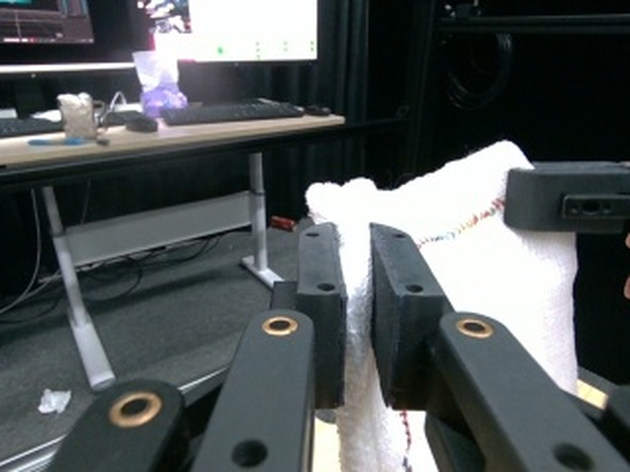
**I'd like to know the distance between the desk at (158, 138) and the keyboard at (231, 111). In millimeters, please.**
~373 millimeters

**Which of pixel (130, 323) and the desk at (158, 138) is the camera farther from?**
pixel (130, 323)

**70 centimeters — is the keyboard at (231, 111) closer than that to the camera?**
no

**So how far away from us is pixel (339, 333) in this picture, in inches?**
~3.2 inches

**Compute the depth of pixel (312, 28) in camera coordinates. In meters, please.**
~1.606 meters

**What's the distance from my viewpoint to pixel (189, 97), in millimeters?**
~1696 millimeters

